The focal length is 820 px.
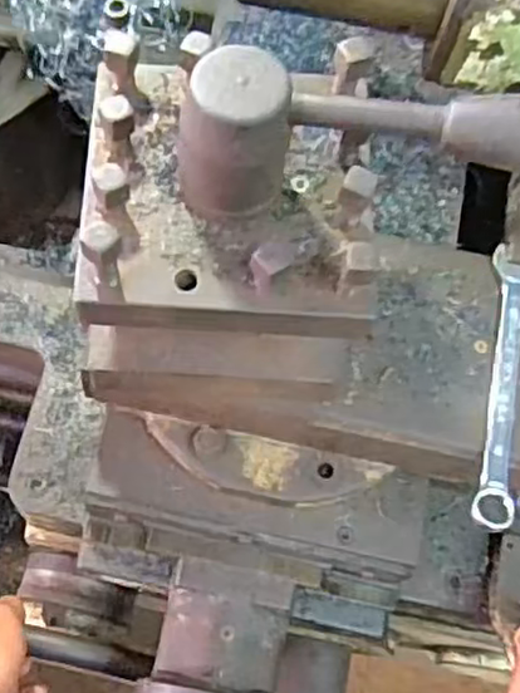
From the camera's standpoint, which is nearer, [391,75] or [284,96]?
[284,96]

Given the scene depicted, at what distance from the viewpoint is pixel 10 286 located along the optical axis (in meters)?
0.623

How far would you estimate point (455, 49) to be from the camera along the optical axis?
0.531 metres

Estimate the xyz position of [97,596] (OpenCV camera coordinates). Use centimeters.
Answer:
(-13.4, 20.7, 65.5)

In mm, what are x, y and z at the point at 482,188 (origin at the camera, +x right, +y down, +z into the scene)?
(173, -122, 666)

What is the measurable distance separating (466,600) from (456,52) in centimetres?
36.1

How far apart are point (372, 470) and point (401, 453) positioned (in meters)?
0.027

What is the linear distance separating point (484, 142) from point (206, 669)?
14.25 inches

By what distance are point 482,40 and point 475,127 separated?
219 mm

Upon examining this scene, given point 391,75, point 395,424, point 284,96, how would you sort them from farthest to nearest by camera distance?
1. point 391,75
2. point 395,424
3. point 284,96

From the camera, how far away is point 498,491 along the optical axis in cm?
47.1

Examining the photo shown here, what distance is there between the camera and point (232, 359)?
1.496 ft

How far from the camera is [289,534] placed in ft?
1.727

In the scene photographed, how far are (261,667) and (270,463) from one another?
0.137m

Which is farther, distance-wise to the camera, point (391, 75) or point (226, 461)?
point (391, 75)

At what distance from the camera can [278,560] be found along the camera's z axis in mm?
538

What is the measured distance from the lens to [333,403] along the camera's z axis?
48.2 cm

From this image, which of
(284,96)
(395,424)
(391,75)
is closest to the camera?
(284,96)

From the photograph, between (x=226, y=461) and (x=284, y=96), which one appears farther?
(x=226, y=461)

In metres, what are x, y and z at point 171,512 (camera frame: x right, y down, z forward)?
(-0.058, 0.109, 0.525)

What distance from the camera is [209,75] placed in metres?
0.345

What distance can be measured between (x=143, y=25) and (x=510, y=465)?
0.333 metres

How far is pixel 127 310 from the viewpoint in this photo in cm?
37.6
